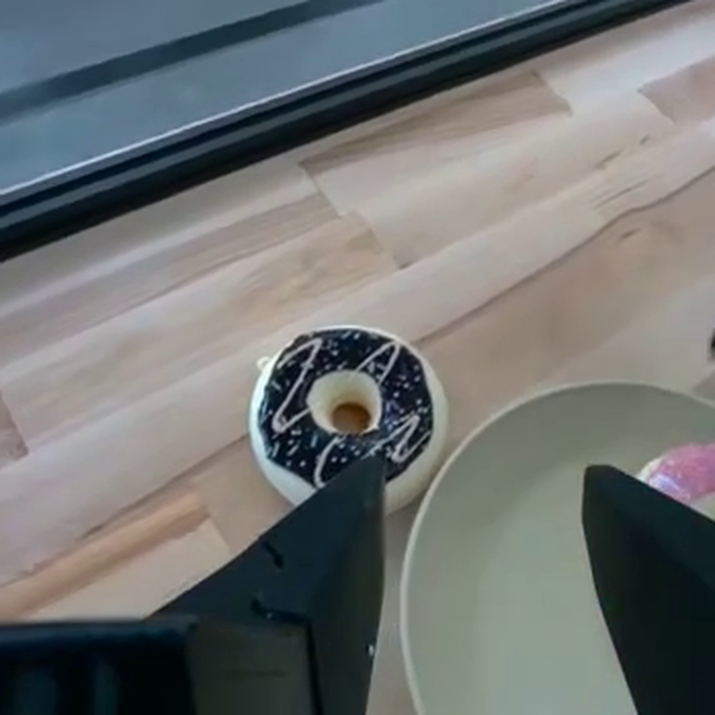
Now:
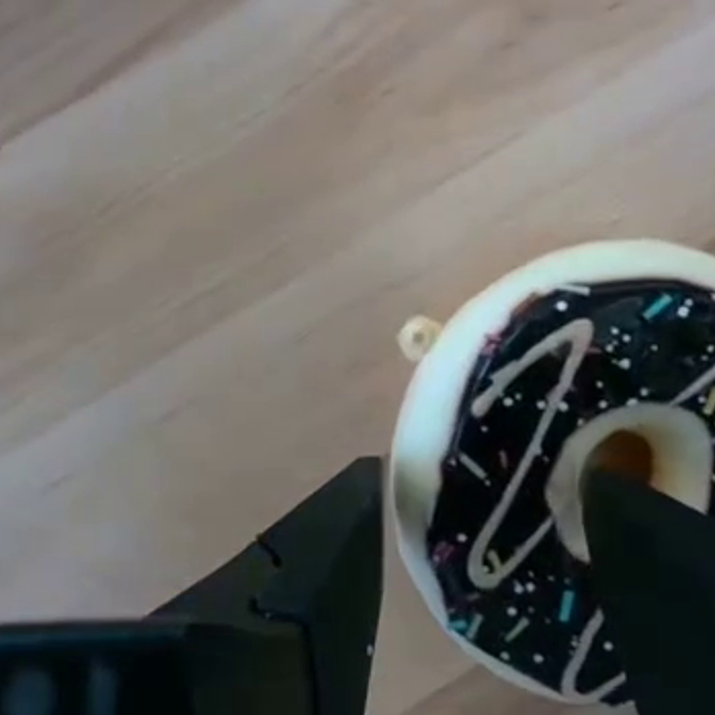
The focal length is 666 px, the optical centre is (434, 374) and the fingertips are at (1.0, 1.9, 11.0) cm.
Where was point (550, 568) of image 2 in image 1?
[307, 425]
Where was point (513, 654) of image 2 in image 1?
[292, 462]
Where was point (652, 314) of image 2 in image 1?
[345, 336]
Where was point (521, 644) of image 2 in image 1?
[295, 457]
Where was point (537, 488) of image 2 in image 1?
[303, 395]
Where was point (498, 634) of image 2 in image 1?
[285, 452]
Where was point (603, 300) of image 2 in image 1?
[325, 333]
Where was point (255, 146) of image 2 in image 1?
[210, 316]
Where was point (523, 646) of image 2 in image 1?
[296, 458]
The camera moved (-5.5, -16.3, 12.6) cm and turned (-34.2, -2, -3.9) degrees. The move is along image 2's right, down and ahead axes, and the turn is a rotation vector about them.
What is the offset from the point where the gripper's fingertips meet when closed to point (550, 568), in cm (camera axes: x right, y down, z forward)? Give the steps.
In image 1: (307, 425)
Lens distortion: small
Corrected for the turn = (307, 425) rotated by (34.2, 2, 3.9) degrees = (326, -16)
Shift in y = -16 - 568 = -584 px
Pixels from centre = -16 - 374 = -390 px
Depth = (focal length * move down - pixels from centre * move ahead) / shift = (666 * (-16.3) - (-390) * 12.6) / (-584) = (-10855.8 - (-4914)) / (-584) = -5941.8 / (-584) = 10.2 cm
Right of the camera = (x - centre x) * depth / focal length = (550 - 434) * 10.2 / 666 = 1.8 cm
Down from the camera = (y - centre y) * depth / focal length = (568 - 374) * 10.2 / 666 = 3.0 cm
From the fingertips = (right, down, depth) - fingertips = (1.8, 3.0, 10.2) - (1.0, 1.9, 11.0) = (0.8, 1.1, -0.8) cm
If I closed now, would that point be between the fingertips? yes
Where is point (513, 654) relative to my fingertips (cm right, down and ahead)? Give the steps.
In image 1: (292, 462)
Lens distortion: small
Corrected for the turn = (292, 462) rotated by (34.2, 2, 3.9) degrees = (311, 30)
Shift in y = 30 - 654 = -624 px
Pixels from centre = 30 - 374 = -344 px
Depth = (focal length * move down - pixels from centre * move ahead) / shift = (666 * (-16.3) - (-344) * 12.6) / (-624) = (-10855.8 - (-4334.4)) / (-624) = -6521.4 / (-624) = 10.5 cm
Right of the camera = (x - centre x) * depth / focal length = (513 - 434) * 10.5 / 666 = 1.2 cm
Down from the camera = (y - centre y) * depth / focal length = (654 - 374) * 10.5 / 666 = 4.4 cm
From the fingertips = (right, down, depth) - fingertips = (1.2, 4.4, 10.5) - (1.0, 1.9, 11.0) = (0.2, 2.5, -0.5) cm
If I closed now, would that point be between the fingertips? no
